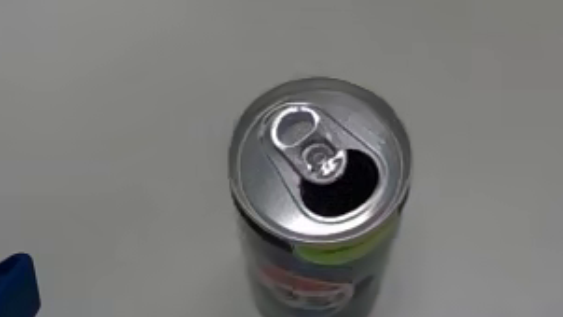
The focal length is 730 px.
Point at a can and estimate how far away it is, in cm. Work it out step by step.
Position in the image: (321, 194)
Endpoints: (237, 208), (401, 208)
Span in the image = 401 - 237 = 164 px
Real span ≈ 4.5 cm
Distance from the camera = focal length × real span / span in the image = 730 × 4.5 / 164 = 20.0 cm
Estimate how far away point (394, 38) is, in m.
0.361
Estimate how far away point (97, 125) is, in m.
0.333
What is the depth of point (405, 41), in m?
0.360
